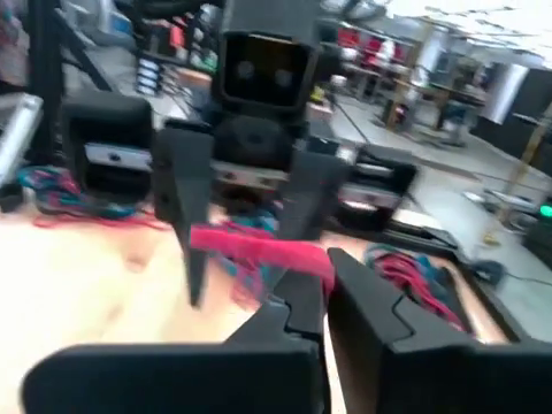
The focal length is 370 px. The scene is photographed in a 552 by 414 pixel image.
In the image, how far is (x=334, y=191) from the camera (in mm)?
187

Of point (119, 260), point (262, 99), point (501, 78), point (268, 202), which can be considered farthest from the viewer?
point (501, 78)

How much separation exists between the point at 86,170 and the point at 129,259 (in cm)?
27.9

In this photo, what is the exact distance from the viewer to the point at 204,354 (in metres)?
0.035

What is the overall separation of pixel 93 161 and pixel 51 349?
215 millimetres

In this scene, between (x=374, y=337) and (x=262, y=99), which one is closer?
(x=374, y=337)

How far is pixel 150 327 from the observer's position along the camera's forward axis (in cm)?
36.8

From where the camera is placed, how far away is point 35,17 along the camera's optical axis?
524 millimetres

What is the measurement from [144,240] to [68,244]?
0.288 ft

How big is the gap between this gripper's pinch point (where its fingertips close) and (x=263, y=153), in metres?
0.106

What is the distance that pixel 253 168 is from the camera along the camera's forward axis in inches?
8.09

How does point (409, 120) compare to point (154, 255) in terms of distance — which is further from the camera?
point (409, 120)

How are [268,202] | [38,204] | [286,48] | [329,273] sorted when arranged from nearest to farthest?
[329,273], [286,48], [268,202], [38,204]

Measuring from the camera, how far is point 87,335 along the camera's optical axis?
341mm

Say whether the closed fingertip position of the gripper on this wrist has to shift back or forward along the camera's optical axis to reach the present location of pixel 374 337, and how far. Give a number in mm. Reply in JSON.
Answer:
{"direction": "back", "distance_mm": 47}

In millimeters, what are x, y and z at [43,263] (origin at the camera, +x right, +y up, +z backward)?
(-254, -62, -409)

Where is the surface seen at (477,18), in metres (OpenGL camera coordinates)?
(2.346, 2.185, -4.267)

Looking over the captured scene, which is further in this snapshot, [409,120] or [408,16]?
[409,120]

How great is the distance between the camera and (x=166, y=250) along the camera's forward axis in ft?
1.603

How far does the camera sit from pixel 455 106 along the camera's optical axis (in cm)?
464.4

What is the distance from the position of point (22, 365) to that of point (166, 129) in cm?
25.4

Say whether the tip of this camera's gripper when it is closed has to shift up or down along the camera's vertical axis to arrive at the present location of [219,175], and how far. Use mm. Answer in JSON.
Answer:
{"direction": "up", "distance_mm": 35}

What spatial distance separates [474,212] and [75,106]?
3.970 metres

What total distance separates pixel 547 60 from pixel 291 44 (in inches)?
204.55

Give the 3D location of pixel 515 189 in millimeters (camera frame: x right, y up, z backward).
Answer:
(2613, 195, -4009)

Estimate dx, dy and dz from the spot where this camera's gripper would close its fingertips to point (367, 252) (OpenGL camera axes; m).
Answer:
(0.132, -0.054, -0.481)

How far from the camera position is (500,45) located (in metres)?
4.262
